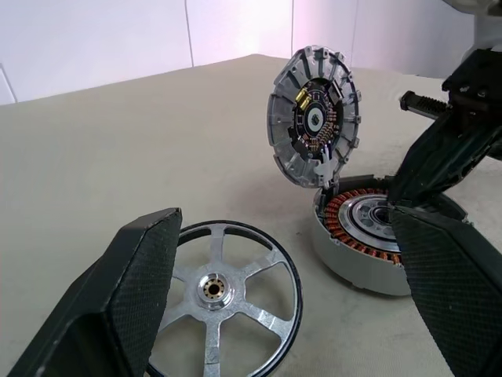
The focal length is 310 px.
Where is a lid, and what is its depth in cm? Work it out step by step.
Position in the image: (312, 113)
Edges: (314, 45), (314, 187)
Size in pixels = 187 - 45 = 142 px
Actual size: about 8.6 cm
Depth = focal length * actual size / size in pixels = 310 * 8.6 / 142 = 18.8 cm
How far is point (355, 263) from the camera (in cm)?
16.2
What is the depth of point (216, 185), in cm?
27.1
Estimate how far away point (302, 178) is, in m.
0.196
